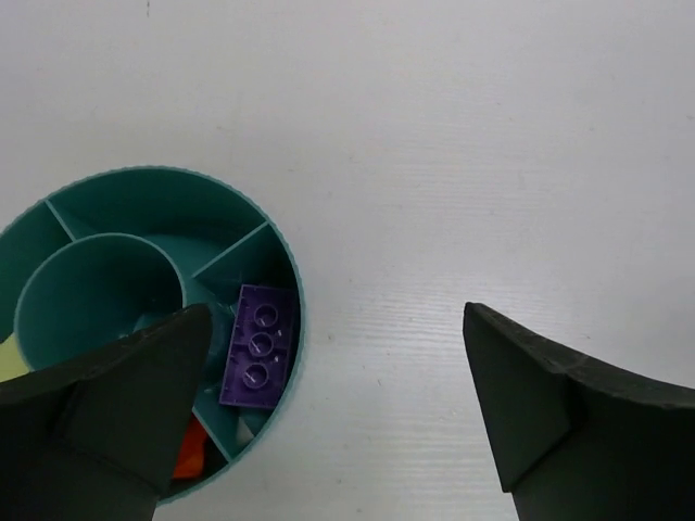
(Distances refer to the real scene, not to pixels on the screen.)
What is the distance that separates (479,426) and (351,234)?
0.149 metres

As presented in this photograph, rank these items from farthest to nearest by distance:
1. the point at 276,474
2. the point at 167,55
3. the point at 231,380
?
the point at 167,55 → the point at 276,474 → the point at 231,380

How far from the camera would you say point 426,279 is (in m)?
0.291

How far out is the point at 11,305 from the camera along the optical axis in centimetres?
20.4

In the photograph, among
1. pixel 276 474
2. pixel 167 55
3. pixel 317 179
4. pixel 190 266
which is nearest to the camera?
pixel 190 266

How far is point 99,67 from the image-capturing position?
0.327 metres

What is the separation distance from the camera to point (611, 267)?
0.985 feet

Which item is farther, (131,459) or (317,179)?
(317,179)

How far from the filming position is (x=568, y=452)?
0.078 metres

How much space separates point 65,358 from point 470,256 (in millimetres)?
240

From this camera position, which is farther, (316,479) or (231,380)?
(316,479)

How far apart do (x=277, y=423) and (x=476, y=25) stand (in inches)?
13.86

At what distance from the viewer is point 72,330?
0.183m

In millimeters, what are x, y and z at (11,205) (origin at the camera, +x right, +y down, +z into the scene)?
(-234, -42, 290)

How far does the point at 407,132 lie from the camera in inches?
12.75

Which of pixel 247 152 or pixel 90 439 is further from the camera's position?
pixel 247 152

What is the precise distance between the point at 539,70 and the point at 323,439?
332 mm

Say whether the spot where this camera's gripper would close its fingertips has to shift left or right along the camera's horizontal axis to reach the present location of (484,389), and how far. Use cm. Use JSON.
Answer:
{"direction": "right", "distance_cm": 4.6}

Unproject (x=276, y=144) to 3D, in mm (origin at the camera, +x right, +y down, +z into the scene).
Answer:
(-55, -90, 315)

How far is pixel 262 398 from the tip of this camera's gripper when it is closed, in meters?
0.089

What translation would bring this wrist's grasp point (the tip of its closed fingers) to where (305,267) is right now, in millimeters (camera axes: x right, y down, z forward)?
(-25, -16, 139)

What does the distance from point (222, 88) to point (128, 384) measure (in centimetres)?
28.7

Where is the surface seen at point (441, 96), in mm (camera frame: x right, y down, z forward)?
(72, -135, 336)

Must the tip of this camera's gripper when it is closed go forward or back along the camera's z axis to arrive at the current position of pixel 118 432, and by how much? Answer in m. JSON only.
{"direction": "back", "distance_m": 0.057}

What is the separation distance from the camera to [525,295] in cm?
29.1

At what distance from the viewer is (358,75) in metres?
0.337

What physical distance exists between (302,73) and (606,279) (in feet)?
0.901
